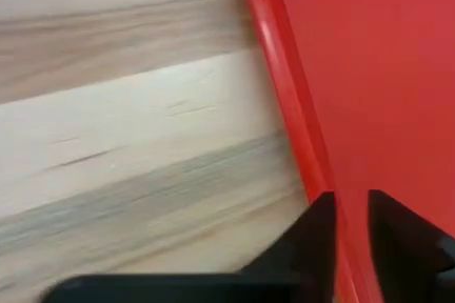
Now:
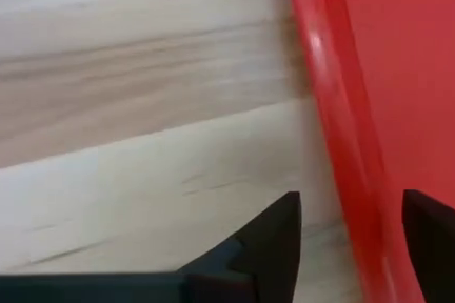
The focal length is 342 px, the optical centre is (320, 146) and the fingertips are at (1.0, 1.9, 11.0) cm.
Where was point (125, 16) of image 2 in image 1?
out of view
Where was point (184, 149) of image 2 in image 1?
[168, 84]
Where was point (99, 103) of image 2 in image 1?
[102, 51]
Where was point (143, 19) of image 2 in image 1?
out of view
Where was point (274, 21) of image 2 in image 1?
out of view
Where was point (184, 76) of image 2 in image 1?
[164, 32]
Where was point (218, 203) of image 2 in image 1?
[197, 121]
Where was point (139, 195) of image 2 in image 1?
[138, 116]
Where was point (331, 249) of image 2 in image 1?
[276, 154]
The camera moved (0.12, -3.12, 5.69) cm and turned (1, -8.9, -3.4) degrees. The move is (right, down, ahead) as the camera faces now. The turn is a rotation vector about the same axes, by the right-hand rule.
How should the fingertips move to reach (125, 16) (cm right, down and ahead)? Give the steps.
In image 1: out of view, so can't triangulate
Estimated depth: about 10.9 cm
Right of the camera = (x - centre x) * depth / focal length = (125 - 320) * 10.9 / 342 = -6.2 cm
Down from the camera = (y - centre y) * depth / focal length = (16 - 146) * 10.9 / 342 = -4.1 cm
Offset = (right, down, depth) - fingertips = (-6.2, -4.1, 10.9) - (1.0, 1.9, 11.0) = (-7.2, -6.0, -0.1) cm
If I closed now, would that point be between the fingertips? no
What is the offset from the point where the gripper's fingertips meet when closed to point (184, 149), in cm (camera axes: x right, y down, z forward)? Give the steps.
In image 1: (168, 84)
Lens distortion: small
Without the rotation = (168, 84) rotated by (-1, 8.9, 3.4) degrees = (232, 86)
Shift in y = 86 - 149 = -63 px
Pixels from centre = 86 - 146 = -60 px
Depth = (focal length * move down - pixels from centre * move ahead) / shift = (342 * (-3.12) - (-60) * 5.69) / (-63) = (-1067.04 - (-341.4)) / (-63) = -725.64 / (-63) = 11.5 cm
Right of the camera = (x - centre x) * depth / focal length = (184 - 320) * 11.5 / 342 = -4.6 cm
Down from the camera = (y - centre y) * depth / focal length = (149 - 146) * 11.5 / 342 = 0.1 cm
Offset = (right, down, depth) - fingertips = (-4.6, 0.1, 11.5) - (1.0, 1.9, 11.0) = (-5.6, -1.8, 0.5) cm
If I closed now, would that point be between the fingertips? no
